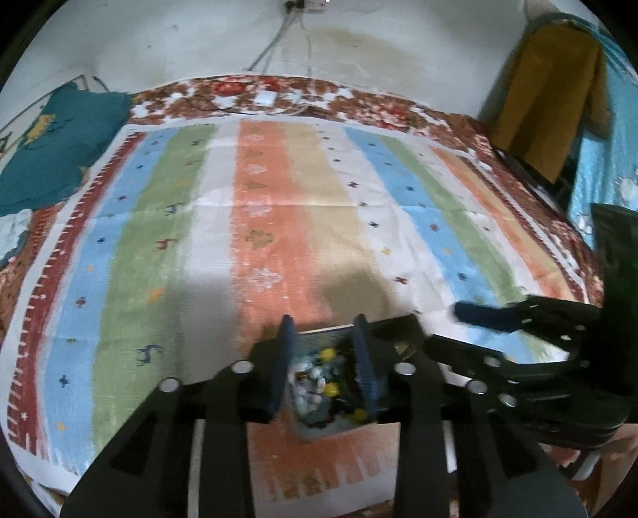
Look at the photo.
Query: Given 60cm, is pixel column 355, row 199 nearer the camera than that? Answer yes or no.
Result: yes
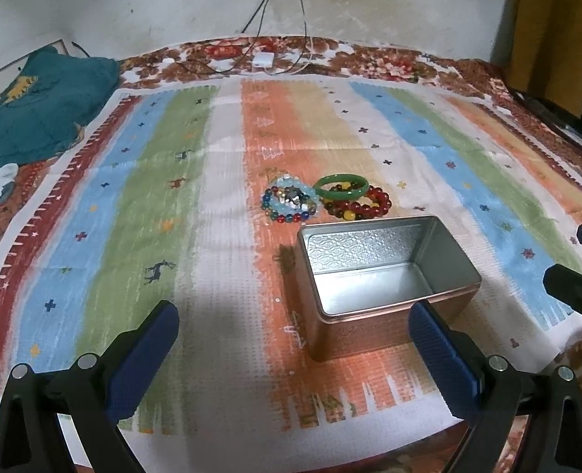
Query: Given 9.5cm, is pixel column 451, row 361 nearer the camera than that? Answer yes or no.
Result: yes
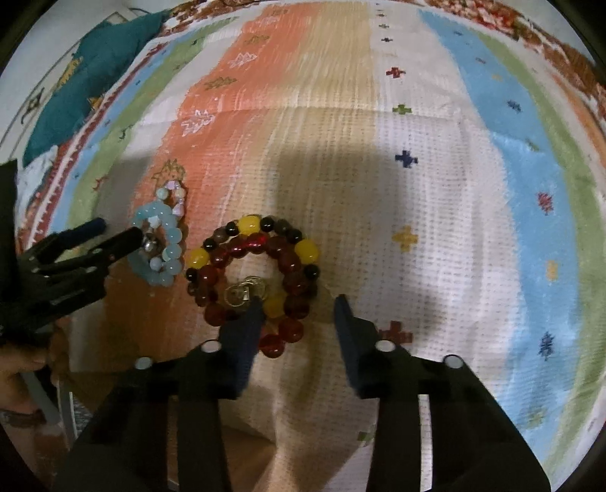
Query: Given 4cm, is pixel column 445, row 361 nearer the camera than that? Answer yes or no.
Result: no
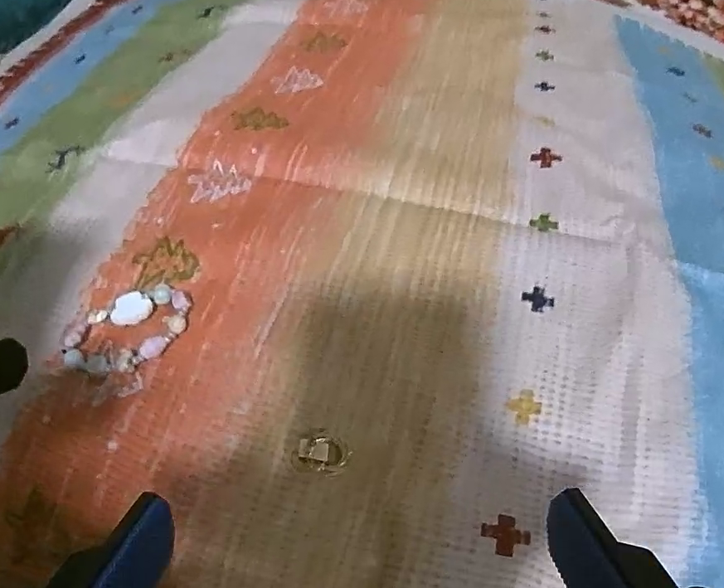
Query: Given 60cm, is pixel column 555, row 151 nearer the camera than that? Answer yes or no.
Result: yes
